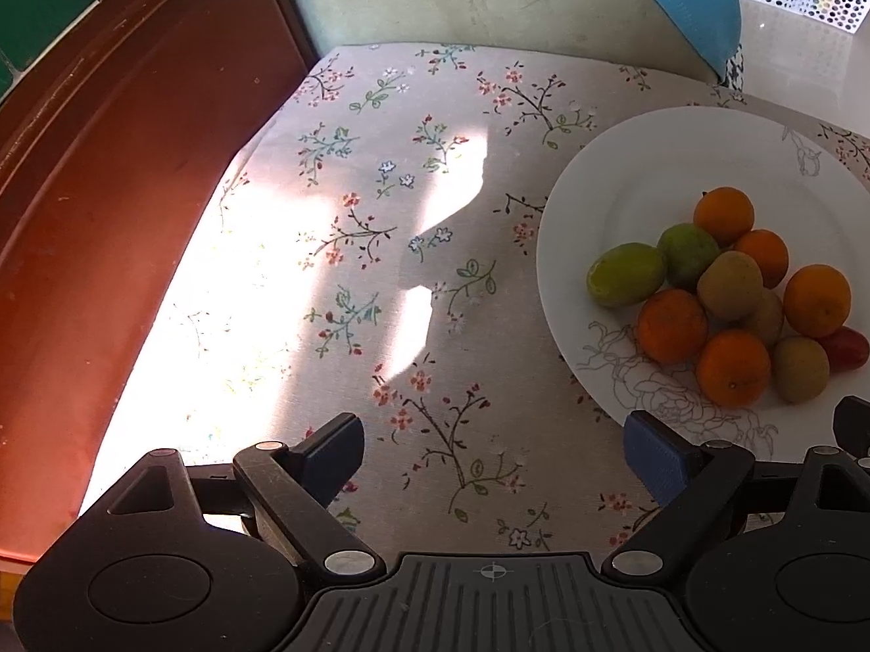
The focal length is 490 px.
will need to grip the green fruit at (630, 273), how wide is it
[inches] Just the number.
1.4
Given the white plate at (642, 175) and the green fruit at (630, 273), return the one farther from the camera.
white plate
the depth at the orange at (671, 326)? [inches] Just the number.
7.6
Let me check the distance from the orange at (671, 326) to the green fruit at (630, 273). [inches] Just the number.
1.1
